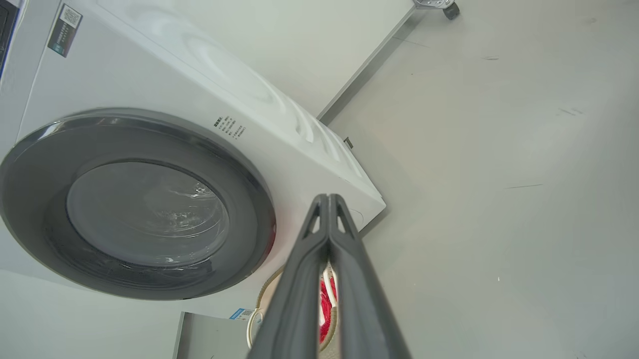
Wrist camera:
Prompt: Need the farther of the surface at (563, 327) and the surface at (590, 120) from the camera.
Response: the surface at (590, 120)

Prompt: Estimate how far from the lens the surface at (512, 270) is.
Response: 39.0 cm

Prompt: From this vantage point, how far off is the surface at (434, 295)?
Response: 46.1 cm

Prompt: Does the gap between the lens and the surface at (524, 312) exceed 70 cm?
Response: no

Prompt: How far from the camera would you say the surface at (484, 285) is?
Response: 40.9 cm

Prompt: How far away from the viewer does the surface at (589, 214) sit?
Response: 35.0 cm

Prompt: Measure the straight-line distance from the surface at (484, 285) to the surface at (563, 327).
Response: 11.2 cm

